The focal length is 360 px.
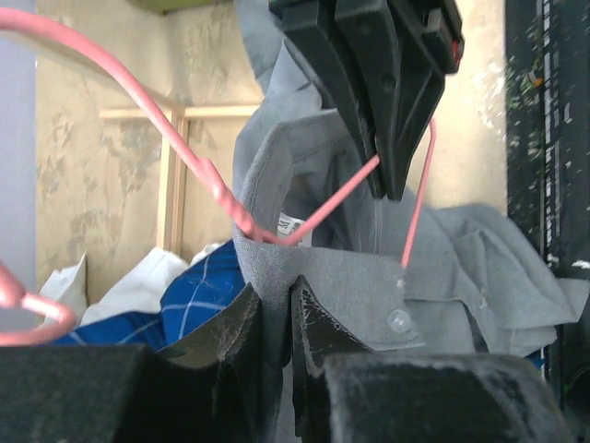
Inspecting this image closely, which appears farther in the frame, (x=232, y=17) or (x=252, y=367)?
(x=232, y=17)

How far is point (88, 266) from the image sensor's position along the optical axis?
562 mm

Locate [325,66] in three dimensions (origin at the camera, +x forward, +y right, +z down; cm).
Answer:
(17.9, 1.3, -7.9)

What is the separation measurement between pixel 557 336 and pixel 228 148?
17.73 inches

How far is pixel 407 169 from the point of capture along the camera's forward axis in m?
0.230

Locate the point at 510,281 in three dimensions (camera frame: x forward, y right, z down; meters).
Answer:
(0.353, 0.209, 0.056)

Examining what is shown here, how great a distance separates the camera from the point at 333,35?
165 mm

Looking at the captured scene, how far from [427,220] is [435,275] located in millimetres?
70

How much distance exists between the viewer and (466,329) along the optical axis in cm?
31.9

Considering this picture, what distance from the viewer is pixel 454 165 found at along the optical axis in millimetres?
417

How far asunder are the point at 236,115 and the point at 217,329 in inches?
16.58

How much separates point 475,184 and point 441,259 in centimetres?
11.7

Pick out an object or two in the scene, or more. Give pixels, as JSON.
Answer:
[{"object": "thin pink hanger", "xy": [184, 152]}]

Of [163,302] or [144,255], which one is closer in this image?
[163,302]

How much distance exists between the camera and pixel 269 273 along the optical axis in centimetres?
12.6

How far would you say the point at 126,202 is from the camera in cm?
54.2

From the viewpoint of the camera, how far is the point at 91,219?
560mm

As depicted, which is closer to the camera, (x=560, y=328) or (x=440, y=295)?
(x=440, y=295)
